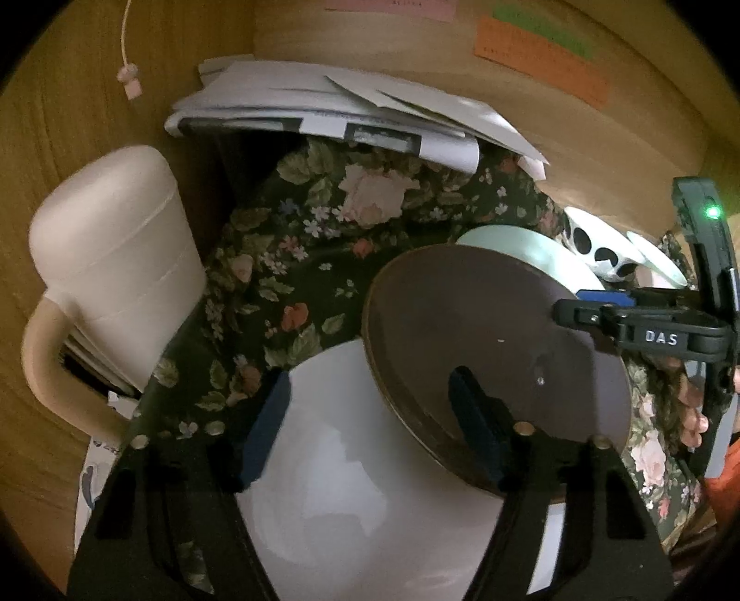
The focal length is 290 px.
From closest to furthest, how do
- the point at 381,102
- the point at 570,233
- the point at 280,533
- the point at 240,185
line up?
the point at 280,533
the point at 381,102
the point at 240,185
the point at 570,233

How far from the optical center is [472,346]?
154 millimetres

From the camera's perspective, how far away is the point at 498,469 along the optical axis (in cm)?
6.3

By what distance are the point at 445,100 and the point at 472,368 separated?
0.666 feet

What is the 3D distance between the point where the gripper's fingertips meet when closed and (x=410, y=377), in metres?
0.020

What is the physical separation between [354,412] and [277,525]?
8.0cm

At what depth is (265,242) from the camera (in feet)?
0.713

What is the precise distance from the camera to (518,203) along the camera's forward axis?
0.801ft

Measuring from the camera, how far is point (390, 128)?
143 mm

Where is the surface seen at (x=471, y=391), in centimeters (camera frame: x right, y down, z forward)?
(3.6, 3.3, 9.3)

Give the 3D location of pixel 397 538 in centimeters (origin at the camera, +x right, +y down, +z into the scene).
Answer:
(1.4, 12.3, 10.5)

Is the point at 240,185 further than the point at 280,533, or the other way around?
the point at 240,185

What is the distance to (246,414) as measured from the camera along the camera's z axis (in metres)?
0.079

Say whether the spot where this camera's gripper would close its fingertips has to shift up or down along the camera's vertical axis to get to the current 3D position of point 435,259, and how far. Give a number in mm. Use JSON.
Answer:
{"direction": "up", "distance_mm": 60}

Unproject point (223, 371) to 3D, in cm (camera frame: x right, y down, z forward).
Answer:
(-8.0, 4.0, 13.6)

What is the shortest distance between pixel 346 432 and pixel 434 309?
86 millimetres

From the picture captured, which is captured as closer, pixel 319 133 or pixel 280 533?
pixel 280 533

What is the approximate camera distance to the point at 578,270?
0.252 metres

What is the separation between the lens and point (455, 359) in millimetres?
147

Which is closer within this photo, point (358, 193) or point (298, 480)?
point (298, 480)

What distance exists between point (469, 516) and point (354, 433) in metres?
0.083

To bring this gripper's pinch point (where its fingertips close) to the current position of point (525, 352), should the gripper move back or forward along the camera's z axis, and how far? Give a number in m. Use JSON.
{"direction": "forward", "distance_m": 0.027}

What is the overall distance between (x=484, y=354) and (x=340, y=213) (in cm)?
14.7

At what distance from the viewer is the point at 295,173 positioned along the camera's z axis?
0.186 meters

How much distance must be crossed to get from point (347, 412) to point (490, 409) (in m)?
0.087

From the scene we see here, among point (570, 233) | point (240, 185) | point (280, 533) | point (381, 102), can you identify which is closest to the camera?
point (280, 533)

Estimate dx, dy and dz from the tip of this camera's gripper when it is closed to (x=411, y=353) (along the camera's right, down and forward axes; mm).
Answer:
(21, -6, 12)
